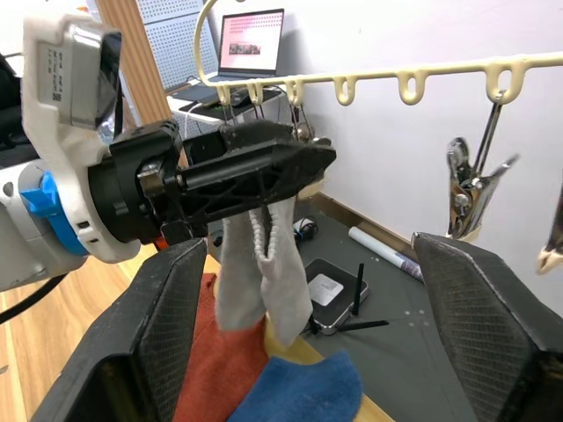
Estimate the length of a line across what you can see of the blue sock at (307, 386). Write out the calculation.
Physical size ≈ 8.9 cm
Edges: (253, 386), (361, 386)
Apparent size = 361 − 253 = 108 px
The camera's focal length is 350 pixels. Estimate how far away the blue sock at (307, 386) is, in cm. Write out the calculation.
Distance from the camera = focal length × physical size ÷ apparent size = 350 × 8.9 ÷ 108 = 28.8 cm
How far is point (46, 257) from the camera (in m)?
0.17
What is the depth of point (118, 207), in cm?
15.5
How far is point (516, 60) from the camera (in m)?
0.14
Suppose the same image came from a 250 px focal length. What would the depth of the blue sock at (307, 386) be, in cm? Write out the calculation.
Distance from the camera = focal length × physical size ÷ apparent size = 250 × 8.9 ÷ 108 = 20.6 cm
